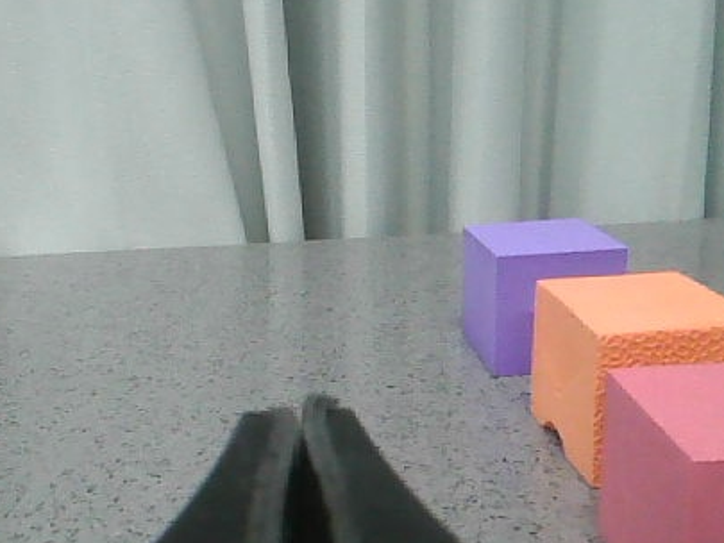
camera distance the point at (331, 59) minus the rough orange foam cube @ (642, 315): 32.6 cm
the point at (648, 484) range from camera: 25.4 cm
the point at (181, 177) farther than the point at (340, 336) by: 17.2 cm
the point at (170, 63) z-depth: 62.0 cm
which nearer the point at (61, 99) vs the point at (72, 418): the point at (72, 418)
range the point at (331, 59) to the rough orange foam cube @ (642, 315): 38.9 cm
